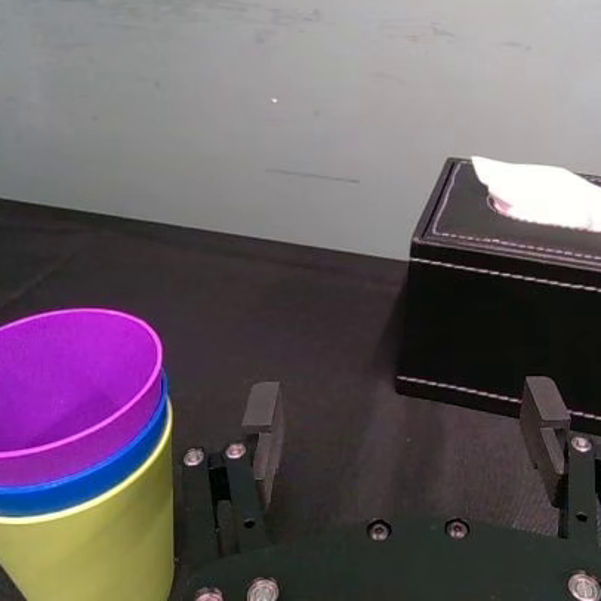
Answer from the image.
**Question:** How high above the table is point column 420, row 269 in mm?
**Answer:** 80

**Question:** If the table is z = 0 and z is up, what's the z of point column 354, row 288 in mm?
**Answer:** 0

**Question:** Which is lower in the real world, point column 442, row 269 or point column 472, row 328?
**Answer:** point column 472, row 328

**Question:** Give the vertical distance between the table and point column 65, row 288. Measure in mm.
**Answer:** 0

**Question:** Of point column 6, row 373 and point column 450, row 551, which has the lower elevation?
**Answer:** point column 6, row 373

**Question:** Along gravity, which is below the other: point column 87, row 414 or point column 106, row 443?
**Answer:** point column 87, row 414

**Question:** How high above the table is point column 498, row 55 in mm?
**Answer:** 118

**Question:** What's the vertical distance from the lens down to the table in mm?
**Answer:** 219

